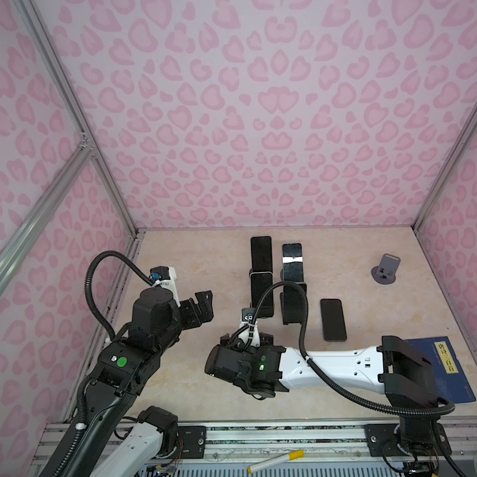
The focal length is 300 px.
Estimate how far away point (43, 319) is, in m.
0.776
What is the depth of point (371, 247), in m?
1.183
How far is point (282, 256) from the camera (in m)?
1.022
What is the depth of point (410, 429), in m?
0.595
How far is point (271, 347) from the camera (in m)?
0.572
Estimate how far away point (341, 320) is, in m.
0.954
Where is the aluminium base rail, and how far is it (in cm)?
(256, 443), 76.0 cm
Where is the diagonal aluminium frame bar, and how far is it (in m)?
(82, 152), 0.892 m
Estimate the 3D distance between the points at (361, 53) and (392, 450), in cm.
102.7
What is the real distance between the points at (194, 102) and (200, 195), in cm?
33.8
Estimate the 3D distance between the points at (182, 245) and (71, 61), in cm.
65.3
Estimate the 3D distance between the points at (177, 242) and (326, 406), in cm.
78.9
